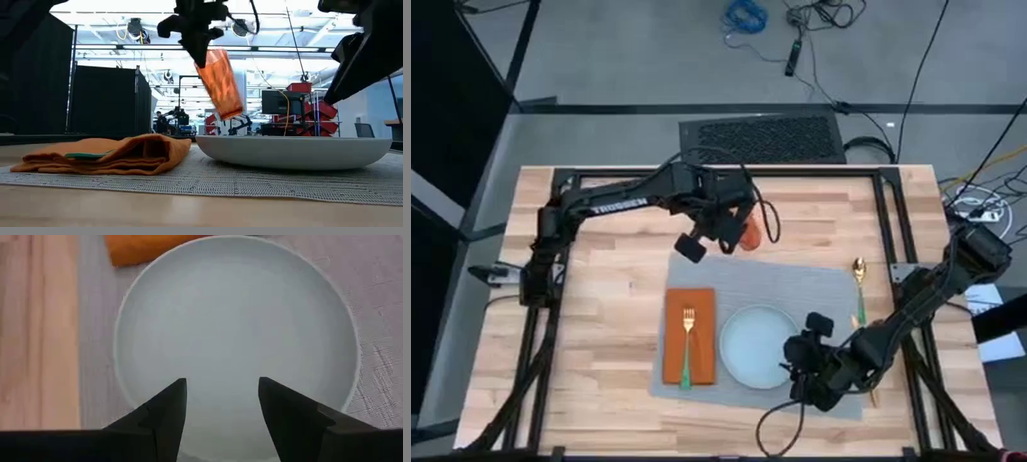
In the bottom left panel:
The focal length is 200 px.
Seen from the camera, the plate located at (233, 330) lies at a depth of 7.5 inches.
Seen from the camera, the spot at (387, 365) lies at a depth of 7.1 inches.
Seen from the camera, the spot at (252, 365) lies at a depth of 7.1 inches.
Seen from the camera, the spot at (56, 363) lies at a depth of 7.2 inches.
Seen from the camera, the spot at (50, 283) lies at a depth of 8.3 inches.
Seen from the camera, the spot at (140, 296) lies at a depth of 7.5 inches.
